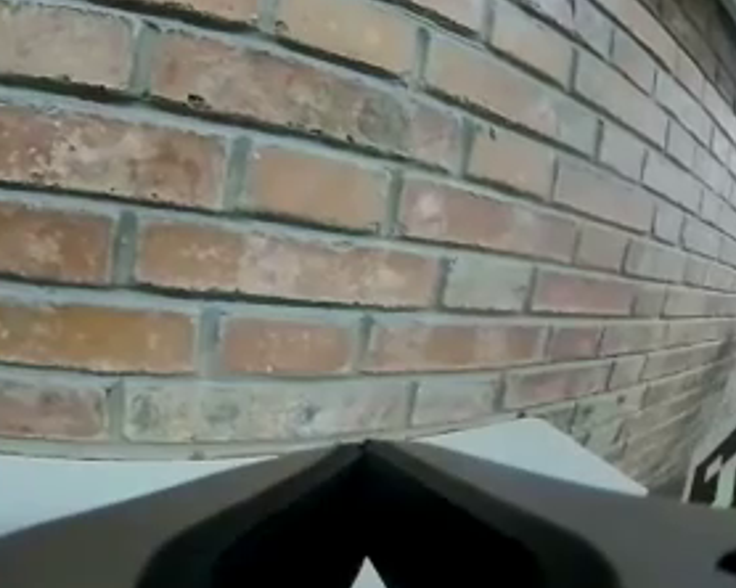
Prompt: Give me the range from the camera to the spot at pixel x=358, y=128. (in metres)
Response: 0.268 metres

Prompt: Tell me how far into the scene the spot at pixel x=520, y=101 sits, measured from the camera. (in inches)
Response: 12.8 inches

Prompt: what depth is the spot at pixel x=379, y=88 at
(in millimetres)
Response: 266 millimetres

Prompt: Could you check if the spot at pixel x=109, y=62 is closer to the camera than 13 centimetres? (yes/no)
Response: no

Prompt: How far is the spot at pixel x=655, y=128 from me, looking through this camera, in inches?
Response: 17.4 inches

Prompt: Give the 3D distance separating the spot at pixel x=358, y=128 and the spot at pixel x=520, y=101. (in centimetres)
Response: 16.7 centimetres

